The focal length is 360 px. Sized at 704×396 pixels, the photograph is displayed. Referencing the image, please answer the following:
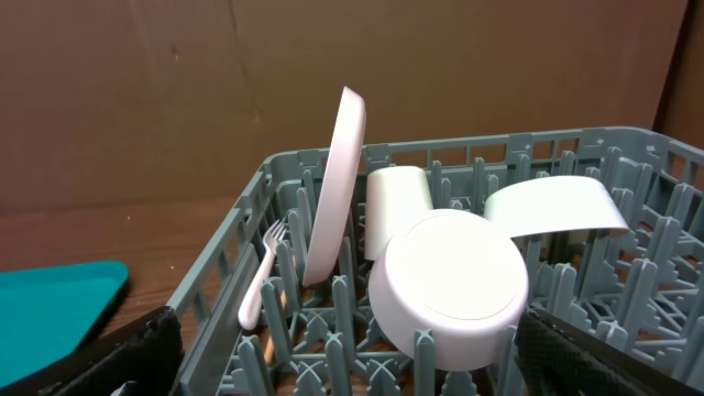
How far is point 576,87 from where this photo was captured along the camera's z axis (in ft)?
1.90

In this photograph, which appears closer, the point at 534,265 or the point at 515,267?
the point at 515,267

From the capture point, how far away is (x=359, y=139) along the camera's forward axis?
0.26 meters

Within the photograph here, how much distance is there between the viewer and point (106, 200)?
0.66 m

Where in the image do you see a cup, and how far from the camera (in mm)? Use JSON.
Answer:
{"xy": [393, 206], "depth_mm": 321}

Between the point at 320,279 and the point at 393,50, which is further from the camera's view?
the point at 393,50

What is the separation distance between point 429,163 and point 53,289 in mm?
497

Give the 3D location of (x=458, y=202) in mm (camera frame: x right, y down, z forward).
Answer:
(135, 8, 440)

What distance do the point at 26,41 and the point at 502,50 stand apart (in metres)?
0.73

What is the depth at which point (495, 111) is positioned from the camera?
0.59 meters

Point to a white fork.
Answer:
[256,288]

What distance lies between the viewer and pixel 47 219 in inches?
24.54

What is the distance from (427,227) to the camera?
0.27 meters

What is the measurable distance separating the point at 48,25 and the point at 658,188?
856 mm

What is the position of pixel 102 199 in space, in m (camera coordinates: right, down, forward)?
(-0.455, 0.006, 0.654)

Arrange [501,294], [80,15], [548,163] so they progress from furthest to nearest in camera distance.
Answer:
[80,15], [548,163], [501,294]

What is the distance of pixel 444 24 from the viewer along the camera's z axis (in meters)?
0.54

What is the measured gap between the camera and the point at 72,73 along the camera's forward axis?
555 mm

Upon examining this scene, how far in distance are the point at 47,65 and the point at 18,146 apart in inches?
6.54
